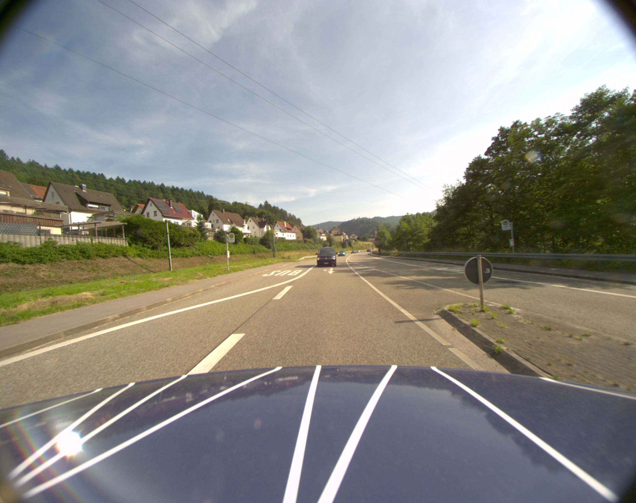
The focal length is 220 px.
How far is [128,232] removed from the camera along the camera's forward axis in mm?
33990

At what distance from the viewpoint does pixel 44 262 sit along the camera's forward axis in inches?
869

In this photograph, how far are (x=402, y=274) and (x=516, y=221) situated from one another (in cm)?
1494

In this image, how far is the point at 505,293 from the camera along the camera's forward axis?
7711 millimetres

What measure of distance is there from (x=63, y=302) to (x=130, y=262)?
95.1ft

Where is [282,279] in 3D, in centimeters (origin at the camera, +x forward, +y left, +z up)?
(1407, 235, -157)

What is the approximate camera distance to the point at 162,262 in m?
34.9

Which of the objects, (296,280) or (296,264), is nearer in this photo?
(296,280)

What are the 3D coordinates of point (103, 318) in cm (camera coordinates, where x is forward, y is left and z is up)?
(590, 570, -170)

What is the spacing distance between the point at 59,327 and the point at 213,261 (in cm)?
4270

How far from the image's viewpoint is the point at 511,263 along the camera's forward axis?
633 inches

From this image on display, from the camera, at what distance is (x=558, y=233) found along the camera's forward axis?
13.9m

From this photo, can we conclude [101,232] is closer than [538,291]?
No

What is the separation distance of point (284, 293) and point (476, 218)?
93.4 ft

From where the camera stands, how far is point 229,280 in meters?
13.1

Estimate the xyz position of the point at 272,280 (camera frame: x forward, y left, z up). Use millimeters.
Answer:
(13364, 2791, -1601)

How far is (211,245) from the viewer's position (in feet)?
169

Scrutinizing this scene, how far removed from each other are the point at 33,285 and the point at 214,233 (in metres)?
39.6

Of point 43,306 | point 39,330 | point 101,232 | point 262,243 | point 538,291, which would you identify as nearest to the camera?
point 39,330

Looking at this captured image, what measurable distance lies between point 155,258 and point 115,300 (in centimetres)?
3219

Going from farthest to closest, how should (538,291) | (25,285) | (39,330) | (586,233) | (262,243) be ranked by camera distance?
(262,243) → (25,285) → (586,233) → (538,291) → (39,330)

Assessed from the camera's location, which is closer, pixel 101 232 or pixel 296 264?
pixel 296 264

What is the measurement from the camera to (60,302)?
692 centimetres
